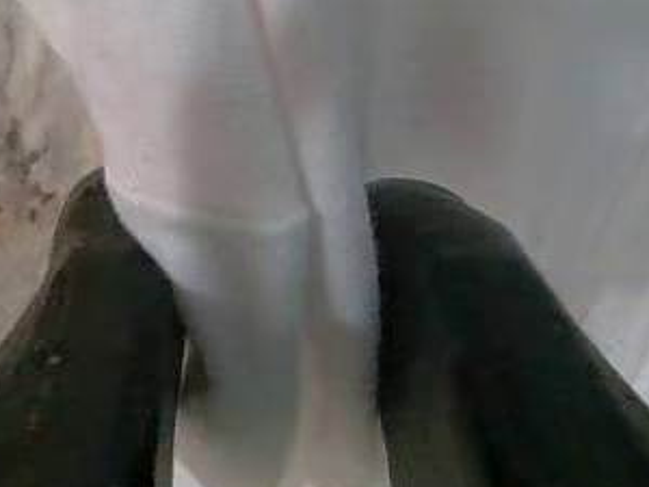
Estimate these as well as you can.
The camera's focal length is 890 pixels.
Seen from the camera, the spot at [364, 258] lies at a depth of 76 mm.
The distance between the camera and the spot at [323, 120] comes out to 70 mm.
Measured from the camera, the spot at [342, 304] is 77 mm away.
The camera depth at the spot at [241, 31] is 65 mm.
